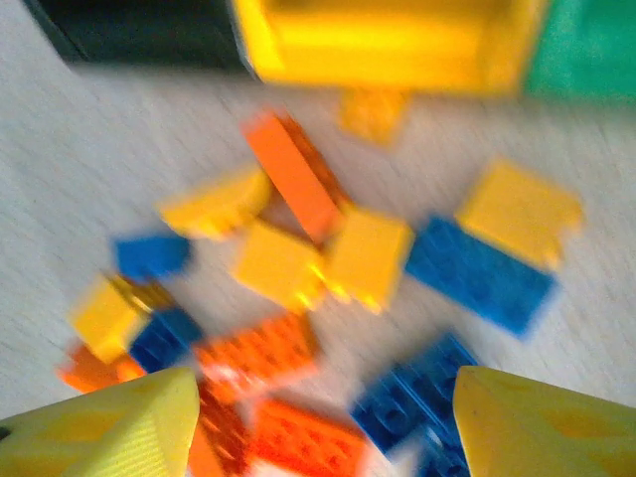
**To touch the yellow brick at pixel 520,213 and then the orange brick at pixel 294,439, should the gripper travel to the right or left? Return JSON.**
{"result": "left"}

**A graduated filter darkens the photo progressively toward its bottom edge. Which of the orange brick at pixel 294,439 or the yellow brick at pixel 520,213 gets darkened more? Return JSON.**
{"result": "the orange brick"}

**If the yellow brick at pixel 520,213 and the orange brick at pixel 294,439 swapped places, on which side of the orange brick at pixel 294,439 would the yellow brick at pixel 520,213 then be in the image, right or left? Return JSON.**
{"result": "left"}

